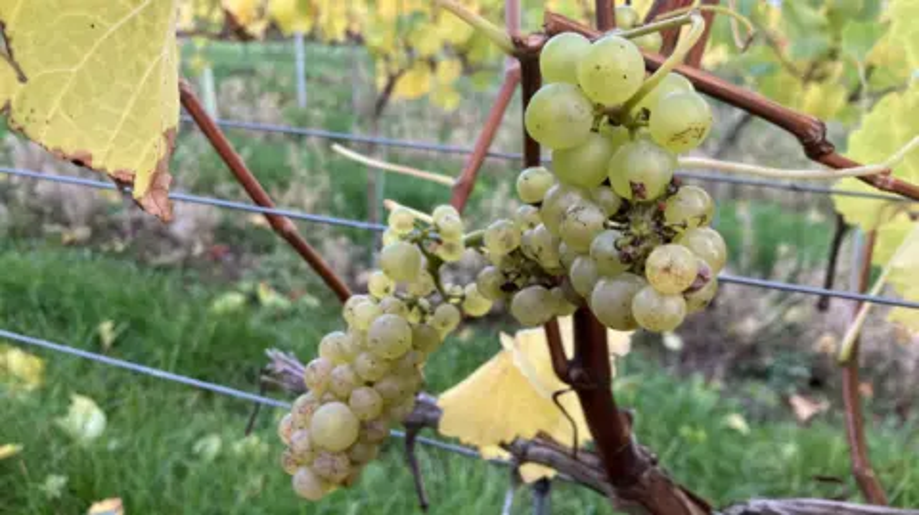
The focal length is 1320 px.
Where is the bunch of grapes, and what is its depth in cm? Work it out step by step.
Location: (378, 353)
Edge pixels: (301, 494), (454, 211)
Apparent span = sqrt((454 - 301)^2 + (494 - 211)^2) = 322 px
Actual span ≈ 8.7 cm
Depth = focal length * actual span / apparent span = 1320 * 8.7 / 322 = 35.7 cm
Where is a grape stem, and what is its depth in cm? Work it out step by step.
Location: (393, 167)
Edge pixels: (332, 148), (454, 182)
Apparent span = sqrt((454 - 332)^2 + (182 - 148)^2) = 127 px
Actual span ≈ 3.9 cm
Depth = focal length * actual span / apparent span = 1320 * 3.9 / 127 = 40.5 cm
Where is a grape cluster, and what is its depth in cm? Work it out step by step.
Location: (607, 198)
Edge pixels: (604, 324), (611, 33)
Apparent span = sqrt((611 - 604)^2 + (324 - 33)^2) = 291 px
Actual span ≈ 6.2 cm
Depth = focal length * actual span / apparent span = 1320 * 6.2 / 291 = 28.1 cm
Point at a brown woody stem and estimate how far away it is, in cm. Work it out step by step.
Location: (257, 190)
Edge pixels: (179, 83), (343, 301)
Apparent span = sqrt((343 - 179)^2 + (301 - 83)^2) = 273 px
Actual span ≈ 8.3 cm
Depth = focal length * actual span / apparent span = 1320 * 8.3 / 273 = 40.1 cm
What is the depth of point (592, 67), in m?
0.27
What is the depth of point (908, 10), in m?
0.37
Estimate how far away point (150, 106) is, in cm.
28.2
